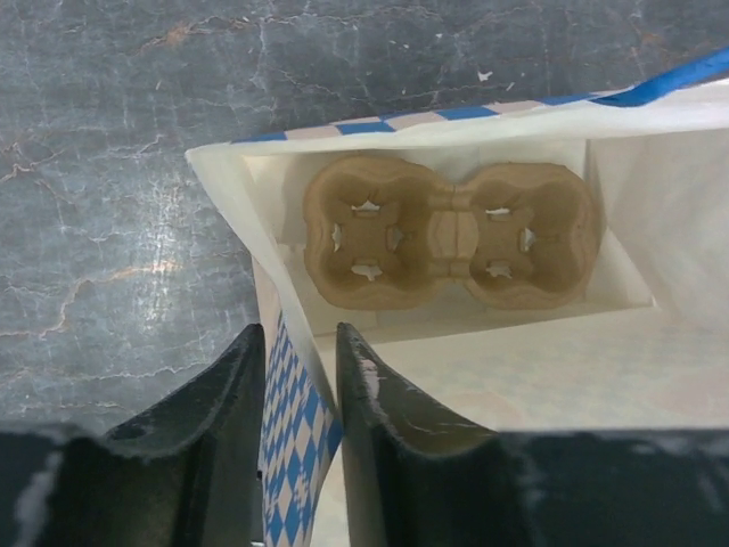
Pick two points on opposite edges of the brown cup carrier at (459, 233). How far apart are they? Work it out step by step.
Real size ≈ 21.2 cm
Opposite edges: (308, 233), (598, 233)
Size in the image = 598 - 308 = 290 px
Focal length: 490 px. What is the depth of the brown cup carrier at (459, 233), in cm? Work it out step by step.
Depth = focal length * real size / size in the image = 490 * 21.2 / 290 = 35.8 cm
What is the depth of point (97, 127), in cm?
35.8
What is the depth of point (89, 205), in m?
0.368
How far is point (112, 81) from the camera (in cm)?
35.3
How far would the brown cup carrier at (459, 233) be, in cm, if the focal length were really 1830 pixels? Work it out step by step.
Depth = focal length * real size / size in the image = 1830 * 21.2 / 290 = 133.8 cm
